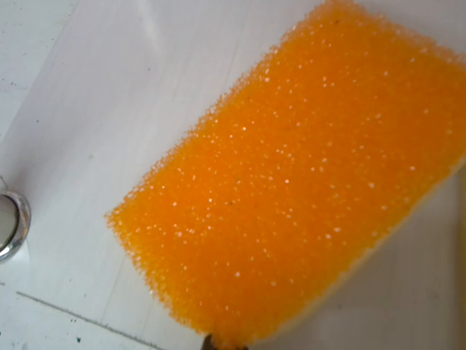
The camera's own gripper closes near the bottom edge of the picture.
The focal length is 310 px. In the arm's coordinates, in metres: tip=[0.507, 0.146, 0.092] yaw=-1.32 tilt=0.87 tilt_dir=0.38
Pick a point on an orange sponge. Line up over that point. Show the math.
Orange sponge: pixel (308, 178)
Going straight down, the gripper lands at: (233, 343)
Error right in the picture ~ 0.028 m
Error up in the picture ~ 0.048 m
Picture right, in the arm's axes = (cos(yaw), sin(yaw)) = (cos(-1.32), sin(-1.32)) = (0.248, -0.969)
Picture up, in the arm's axes = (-sin(yaw), cos(yaw)) = (0.969, 0.248)
Move = error right * picture right + error up * picture up = 0.028 * (0.248, -0.969) + 0.048 * (0.969, 0.248) = (0.053, -0.015) m
Goal = tip + move = (0.507, 0.146) + (0.053, -0.015) = (0.560, 0.131) m
Length of the move = sqrt(0.053**2 + (-0.015)**2) = 0.055 m
Lined up before moving (within 0.02 m)? 0.055 >= 0.02, so no
